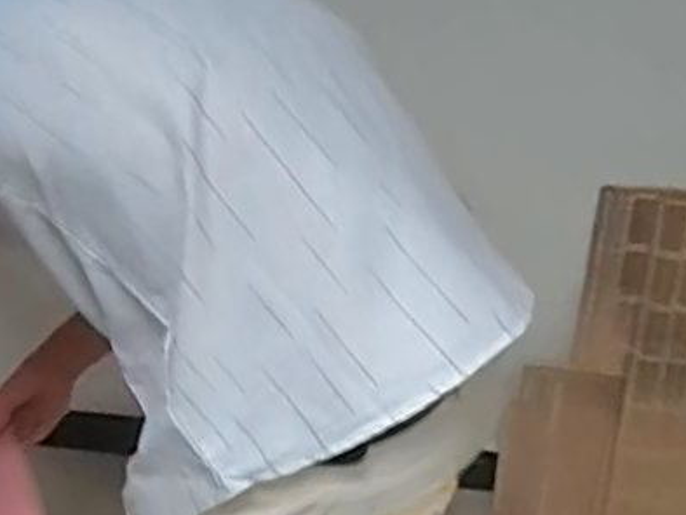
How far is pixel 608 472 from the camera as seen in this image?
5.986 feet

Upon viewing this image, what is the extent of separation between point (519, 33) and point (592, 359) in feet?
2.632

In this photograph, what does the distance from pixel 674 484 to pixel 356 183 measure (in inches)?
54.43

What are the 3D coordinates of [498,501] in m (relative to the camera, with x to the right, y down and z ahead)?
(0.274, 0.434, 1.869)

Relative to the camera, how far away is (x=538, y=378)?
1766 mm

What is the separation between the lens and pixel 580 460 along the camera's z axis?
1820mm

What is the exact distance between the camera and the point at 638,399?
1.767m

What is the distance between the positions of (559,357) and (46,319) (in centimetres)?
89.7

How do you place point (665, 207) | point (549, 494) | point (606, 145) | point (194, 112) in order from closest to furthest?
point (194, 112)
point (665, 207)
point (549, 494)
point (606, 145)

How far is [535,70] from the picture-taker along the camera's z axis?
2.266m

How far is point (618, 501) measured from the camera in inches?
72.59

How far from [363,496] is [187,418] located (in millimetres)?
130

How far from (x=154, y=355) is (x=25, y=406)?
0.553 metres

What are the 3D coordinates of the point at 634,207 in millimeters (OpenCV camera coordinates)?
(448, -78, 1629)

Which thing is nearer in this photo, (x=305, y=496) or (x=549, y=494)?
(x=305, y=496)

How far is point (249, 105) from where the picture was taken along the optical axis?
24.61 inches

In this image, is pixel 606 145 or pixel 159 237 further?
pixel 606 145

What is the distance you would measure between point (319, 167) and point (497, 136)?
71.34 inches

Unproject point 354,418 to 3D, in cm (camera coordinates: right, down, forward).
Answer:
(0.7, 10.1, 65.1)

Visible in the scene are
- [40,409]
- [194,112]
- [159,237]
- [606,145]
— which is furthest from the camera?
[606,145]

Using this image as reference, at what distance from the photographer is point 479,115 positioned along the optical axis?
2.338 metres

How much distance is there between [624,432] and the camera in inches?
70.43

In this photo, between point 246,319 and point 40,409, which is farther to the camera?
point 40,409
